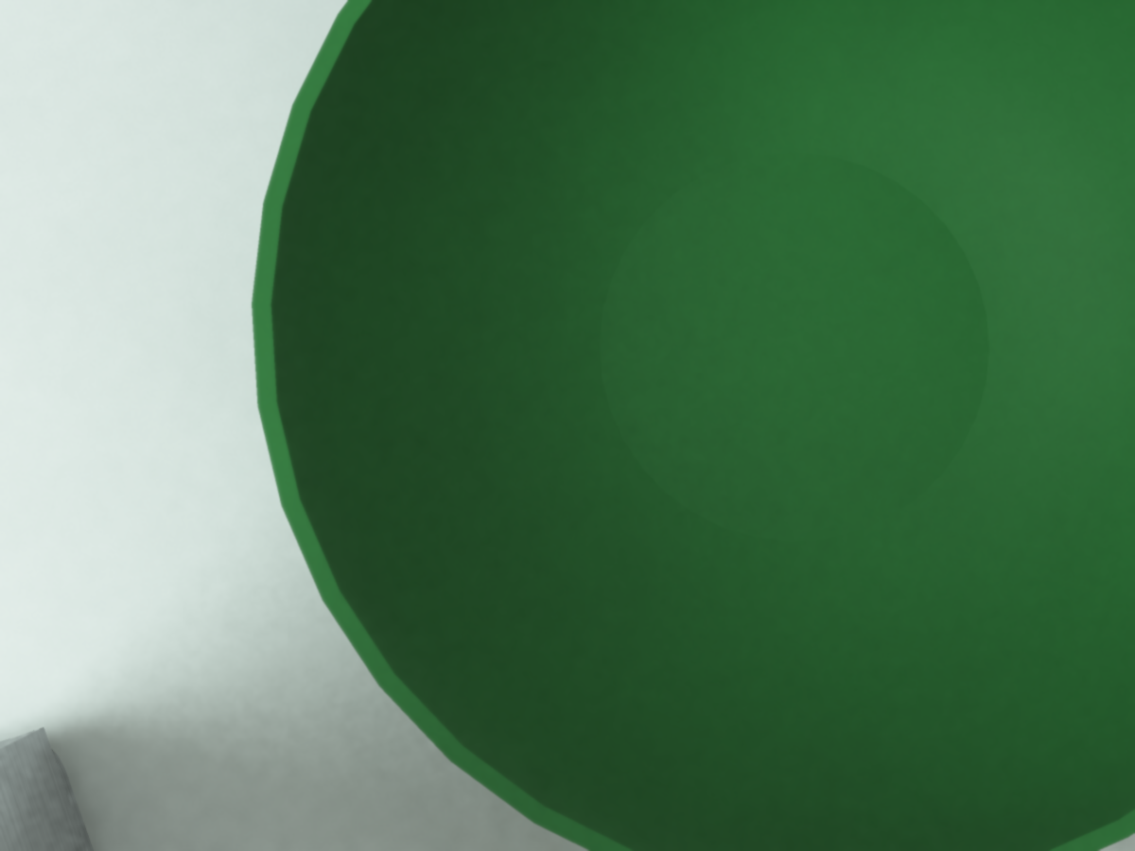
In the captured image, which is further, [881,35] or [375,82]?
[881,35]

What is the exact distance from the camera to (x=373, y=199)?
0.324 m

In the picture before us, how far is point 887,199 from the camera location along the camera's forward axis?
0.356 meters

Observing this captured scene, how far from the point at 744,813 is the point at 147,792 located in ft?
0.382

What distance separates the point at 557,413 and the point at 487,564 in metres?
0.034

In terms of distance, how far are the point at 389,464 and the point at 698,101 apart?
0.298 ft

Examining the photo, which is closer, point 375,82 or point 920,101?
point 375,82

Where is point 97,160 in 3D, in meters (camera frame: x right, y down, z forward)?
(-0.089, -0.050, 0.362)

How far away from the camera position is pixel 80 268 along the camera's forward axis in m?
0.361

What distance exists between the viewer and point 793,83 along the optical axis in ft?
1.162

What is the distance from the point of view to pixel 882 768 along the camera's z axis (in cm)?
32.6

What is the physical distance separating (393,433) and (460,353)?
2.3cm

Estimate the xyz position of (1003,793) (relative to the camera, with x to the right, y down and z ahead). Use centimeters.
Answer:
(7.1, 6.0, 31.3)

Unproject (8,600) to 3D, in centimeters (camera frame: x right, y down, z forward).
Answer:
(-10.5, 3.3, 35.9)

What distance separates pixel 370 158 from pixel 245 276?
0.051 metres

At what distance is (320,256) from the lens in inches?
12.31

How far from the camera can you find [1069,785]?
12.12 inches

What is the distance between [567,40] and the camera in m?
0.339

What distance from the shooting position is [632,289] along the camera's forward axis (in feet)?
1.169

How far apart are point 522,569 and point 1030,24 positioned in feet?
0.434
